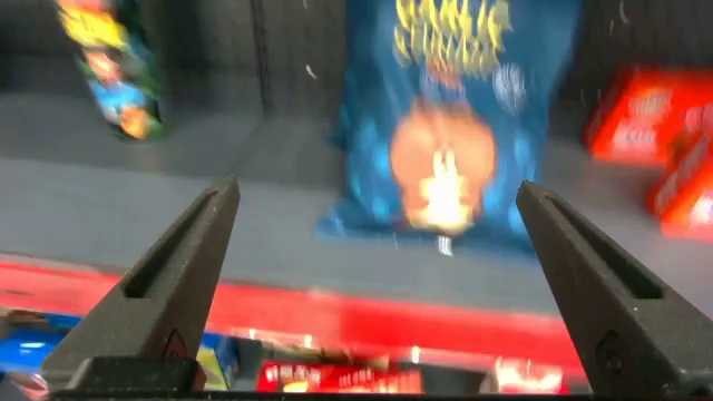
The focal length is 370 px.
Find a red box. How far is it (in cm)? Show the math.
Location: (654, 111)
Endpoints: (647, 165), (650, 70)
Size in the image = √((650 − 647)² + (165 − 70)²) = 95 px
Physical size ≈ 11.9 cm
Depth = focal length × physical size / size in the image = 370 × 11.9 / 95 = 46.3 cm
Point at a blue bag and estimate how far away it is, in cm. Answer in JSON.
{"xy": [457, 61], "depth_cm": 29.8}
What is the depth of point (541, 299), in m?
0.29
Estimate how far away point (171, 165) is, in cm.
41.6
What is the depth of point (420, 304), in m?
0.29
